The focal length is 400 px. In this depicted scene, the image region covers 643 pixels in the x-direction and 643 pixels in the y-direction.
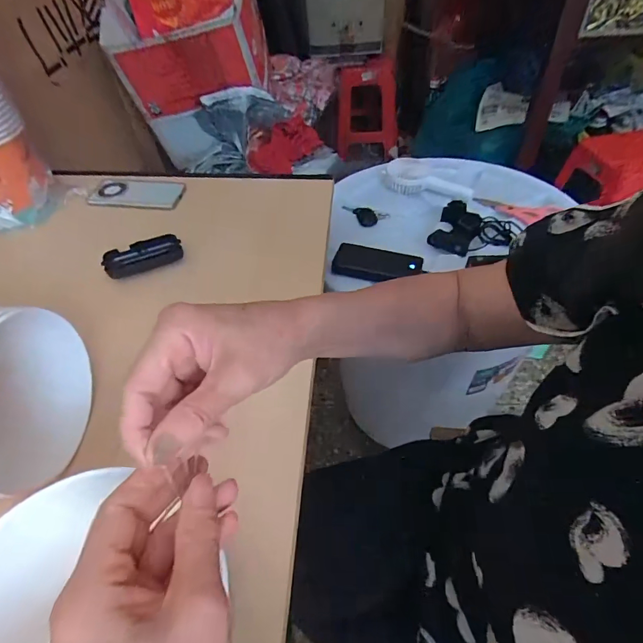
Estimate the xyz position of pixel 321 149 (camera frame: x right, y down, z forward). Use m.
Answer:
(0.001, -0.586, 1.355)

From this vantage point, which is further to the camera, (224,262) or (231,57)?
(231,57)

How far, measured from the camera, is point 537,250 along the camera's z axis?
1.087 feet

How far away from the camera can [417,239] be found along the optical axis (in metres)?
0.806

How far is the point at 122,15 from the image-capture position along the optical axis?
1171 mm

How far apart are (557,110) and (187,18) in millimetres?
1546

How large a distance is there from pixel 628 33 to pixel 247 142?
1.446 metres

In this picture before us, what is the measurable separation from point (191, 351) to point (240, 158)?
116.3cm

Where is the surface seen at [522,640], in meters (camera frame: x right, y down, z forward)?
(0.121, 0.193, 0.241)

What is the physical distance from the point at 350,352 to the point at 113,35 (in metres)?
1.251

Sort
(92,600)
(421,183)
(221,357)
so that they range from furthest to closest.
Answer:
(421,183)
(221,357)
(92,600)

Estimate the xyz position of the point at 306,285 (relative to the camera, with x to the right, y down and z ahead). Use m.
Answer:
(-0.034, -0.083, 0.904)

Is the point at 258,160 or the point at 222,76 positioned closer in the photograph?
the point at 222,76

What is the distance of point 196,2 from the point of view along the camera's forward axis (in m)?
1.115

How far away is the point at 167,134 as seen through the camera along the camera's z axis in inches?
49.99

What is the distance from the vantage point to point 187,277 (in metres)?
0.802

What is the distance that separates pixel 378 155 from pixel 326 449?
6.375 ft

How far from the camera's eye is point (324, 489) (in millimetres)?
483

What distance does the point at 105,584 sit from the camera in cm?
17.3

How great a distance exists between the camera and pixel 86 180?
0.764 meters

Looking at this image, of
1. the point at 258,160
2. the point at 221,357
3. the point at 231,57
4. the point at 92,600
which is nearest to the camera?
the point at 92,600

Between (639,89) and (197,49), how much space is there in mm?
1947

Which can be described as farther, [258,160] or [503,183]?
[258,160]
